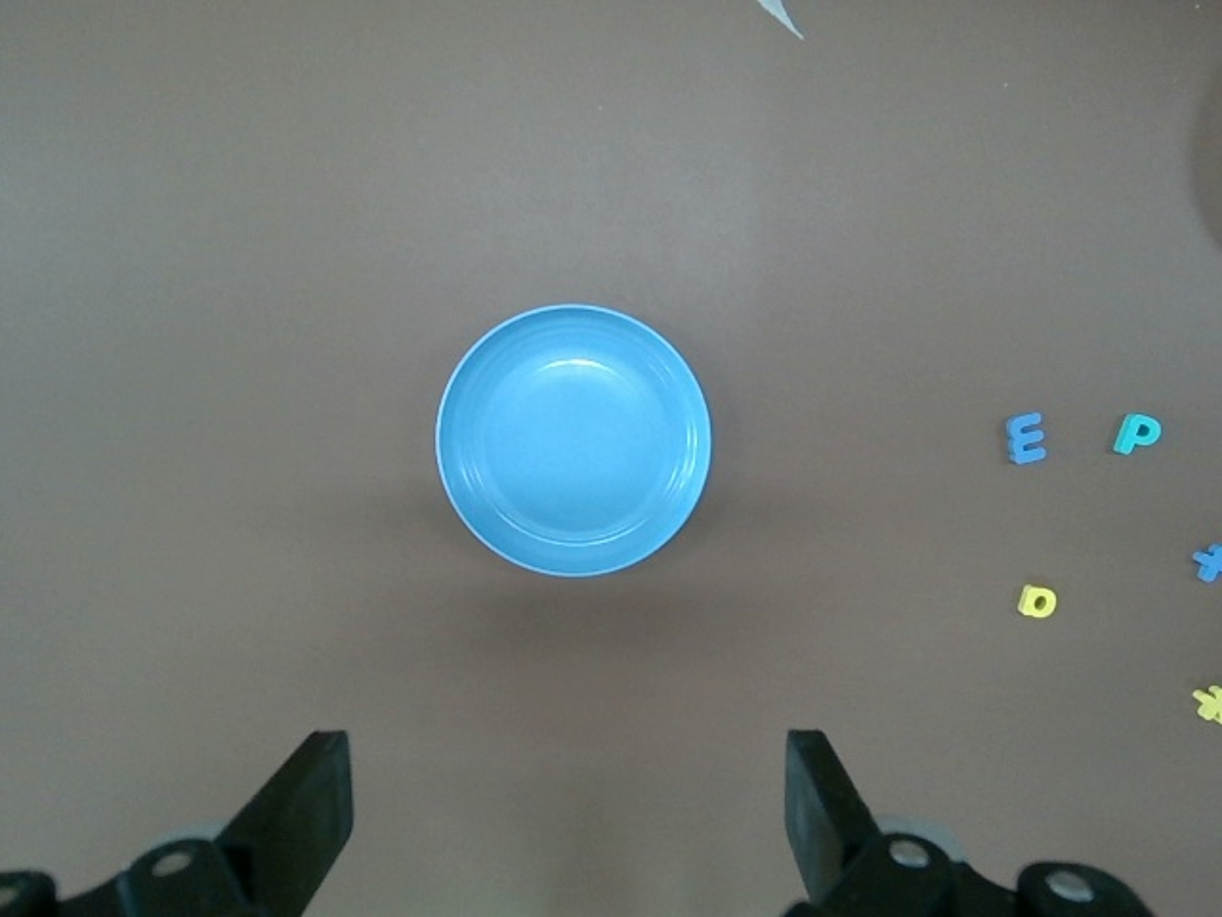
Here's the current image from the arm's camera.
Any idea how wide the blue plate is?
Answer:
7.8 inches
